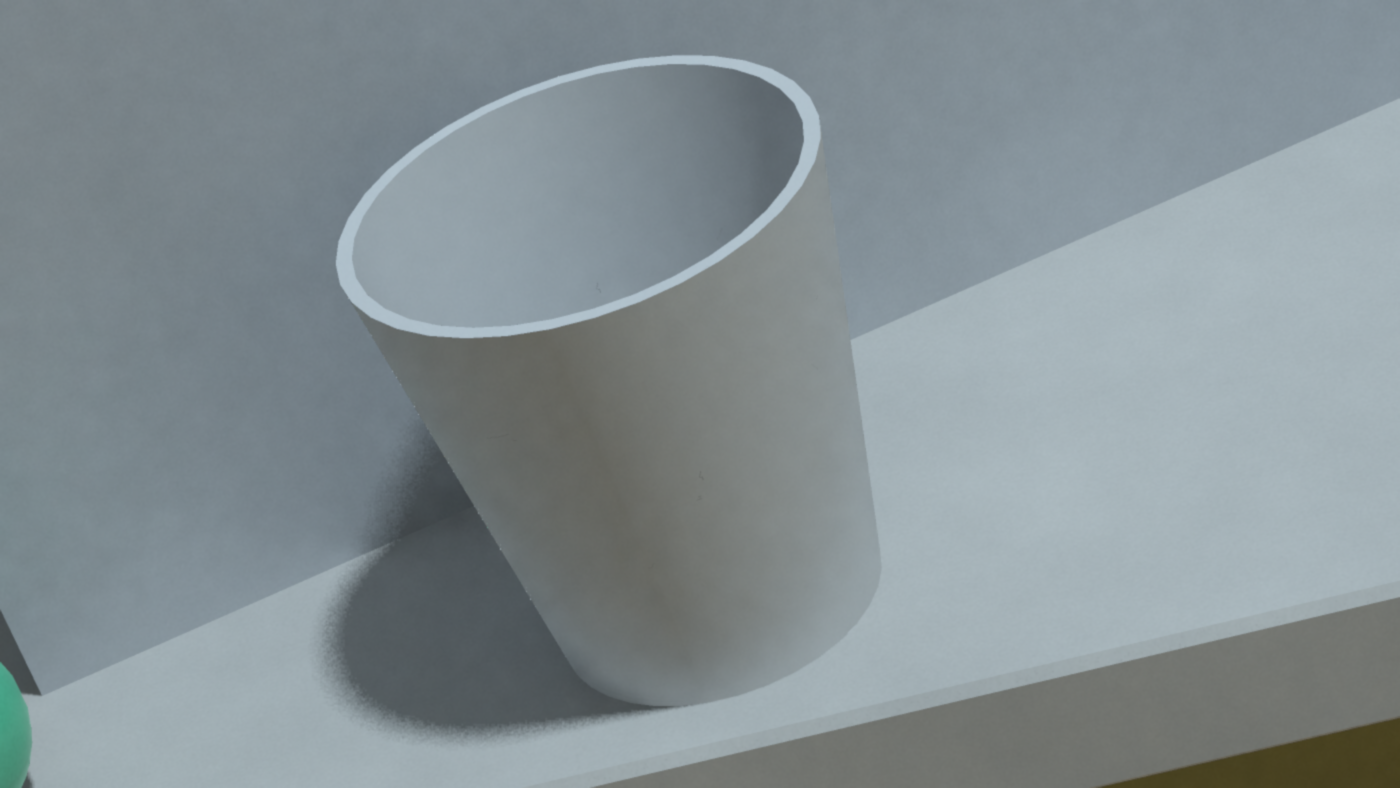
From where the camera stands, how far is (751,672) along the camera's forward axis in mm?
699

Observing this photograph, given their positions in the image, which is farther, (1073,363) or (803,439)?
(1073,363)

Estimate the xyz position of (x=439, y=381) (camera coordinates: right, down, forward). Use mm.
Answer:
(-45, -2, 662)

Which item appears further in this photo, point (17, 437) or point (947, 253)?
point (947, 253)

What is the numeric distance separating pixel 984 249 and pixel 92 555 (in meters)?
0.192

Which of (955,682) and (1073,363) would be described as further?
(1073,363)

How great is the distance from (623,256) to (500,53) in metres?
0.046

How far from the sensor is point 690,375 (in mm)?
655

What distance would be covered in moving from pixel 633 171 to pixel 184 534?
0.395 feet

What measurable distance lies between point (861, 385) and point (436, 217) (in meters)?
0.108

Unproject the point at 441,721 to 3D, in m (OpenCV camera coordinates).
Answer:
(-0.049, 0.062, 0.722)

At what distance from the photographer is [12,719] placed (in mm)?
720

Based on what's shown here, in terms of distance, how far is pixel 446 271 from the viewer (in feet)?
2.341

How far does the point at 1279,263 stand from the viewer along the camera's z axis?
30.26 inches

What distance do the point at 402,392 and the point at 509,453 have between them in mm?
99

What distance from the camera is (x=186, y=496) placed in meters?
0.758

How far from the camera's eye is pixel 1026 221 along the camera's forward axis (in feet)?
2.597

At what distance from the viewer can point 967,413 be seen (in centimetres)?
75.6

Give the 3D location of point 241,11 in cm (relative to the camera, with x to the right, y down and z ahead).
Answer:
(-8.5, -7.1, 71.6)

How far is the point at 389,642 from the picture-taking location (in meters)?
0.748

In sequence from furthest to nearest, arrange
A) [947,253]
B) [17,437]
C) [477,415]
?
[947,253] > [17,437] > [477,415]

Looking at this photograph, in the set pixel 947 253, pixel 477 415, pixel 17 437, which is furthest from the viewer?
pixel 947 253

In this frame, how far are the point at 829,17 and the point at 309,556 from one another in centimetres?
15.0
